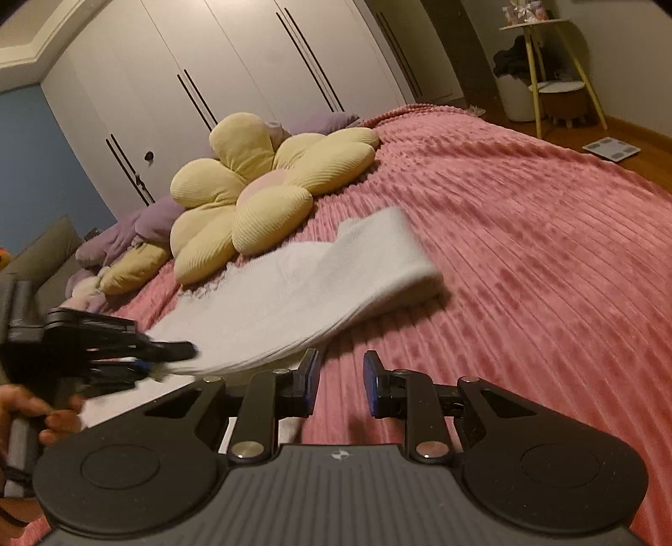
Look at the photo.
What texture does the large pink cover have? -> Raised, ribbed lines
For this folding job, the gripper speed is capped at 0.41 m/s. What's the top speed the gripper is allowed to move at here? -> The gripper may move at up to 0.41 m/s.
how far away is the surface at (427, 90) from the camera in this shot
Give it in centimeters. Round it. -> Close to 310 cm.
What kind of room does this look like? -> It looks like a bedroom, seen from over the bed.
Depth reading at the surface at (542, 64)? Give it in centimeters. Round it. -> That's 125 cm.
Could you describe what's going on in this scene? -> A black gripper faces a pink-covered bed with a folded white cloth on it, and a hand at the left holds another black device. Yellow petal-shaped and purple cushions are piled on the bed. Behind them are tall white cabinets with dark handles, and a small side table stands off to the right.
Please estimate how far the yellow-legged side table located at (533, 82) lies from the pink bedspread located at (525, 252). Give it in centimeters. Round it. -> Somewhere around 176 cm.
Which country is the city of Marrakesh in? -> Morocco
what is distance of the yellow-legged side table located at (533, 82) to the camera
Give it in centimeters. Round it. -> Close to 122 cm.
